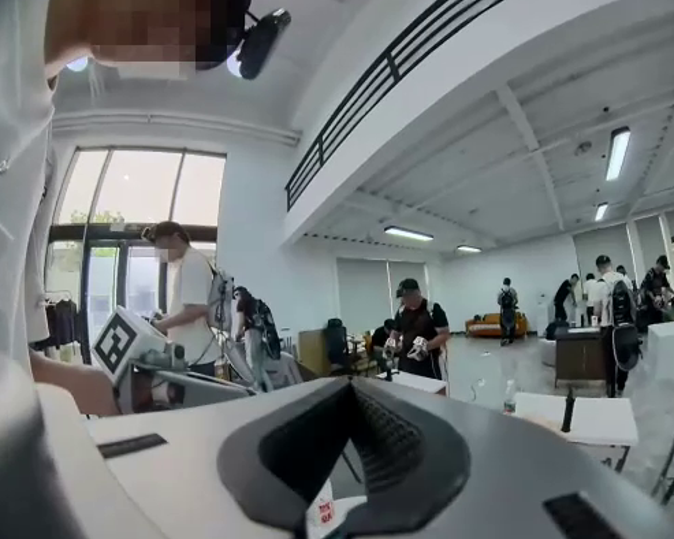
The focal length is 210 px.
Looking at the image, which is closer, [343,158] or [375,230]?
[343,158]

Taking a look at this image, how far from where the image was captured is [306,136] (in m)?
3.72

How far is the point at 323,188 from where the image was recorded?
248.3 centimetres

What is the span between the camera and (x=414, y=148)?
1.90 metres

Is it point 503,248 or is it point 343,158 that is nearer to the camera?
point 343,158

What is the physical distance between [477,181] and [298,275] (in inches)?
141.25

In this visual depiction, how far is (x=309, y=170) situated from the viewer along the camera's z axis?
3.28m

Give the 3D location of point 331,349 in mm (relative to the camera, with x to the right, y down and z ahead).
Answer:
(-137, 1752, 4327)

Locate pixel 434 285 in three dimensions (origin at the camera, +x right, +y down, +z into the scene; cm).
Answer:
(299.1, 47.5, 592.1)

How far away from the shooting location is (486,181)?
2.33 meters

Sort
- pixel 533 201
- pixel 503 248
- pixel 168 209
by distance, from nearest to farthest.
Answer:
1. pixel 533 201
2. pixel 168 209
3. pixel 503 248

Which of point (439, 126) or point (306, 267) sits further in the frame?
point (306, 267)

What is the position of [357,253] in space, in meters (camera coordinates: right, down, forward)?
(0.492, -0.385, 4.957)

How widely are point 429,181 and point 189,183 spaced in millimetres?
4400

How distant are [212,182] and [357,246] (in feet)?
11.52

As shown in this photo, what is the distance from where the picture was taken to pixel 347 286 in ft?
16.38

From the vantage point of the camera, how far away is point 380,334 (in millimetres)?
3857

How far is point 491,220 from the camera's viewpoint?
11.882 feet

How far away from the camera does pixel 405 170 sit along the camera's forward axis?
2.29m

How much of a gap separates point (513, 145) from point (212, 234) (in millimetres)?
4828

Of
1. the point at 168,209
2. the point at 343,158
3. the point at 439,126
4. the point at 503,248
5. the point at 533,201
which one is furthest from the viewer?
the point at 503,248

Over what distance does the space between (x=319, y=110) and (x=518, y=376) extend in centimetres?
574.8

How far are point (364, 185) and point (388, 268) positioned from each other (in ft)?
10.58
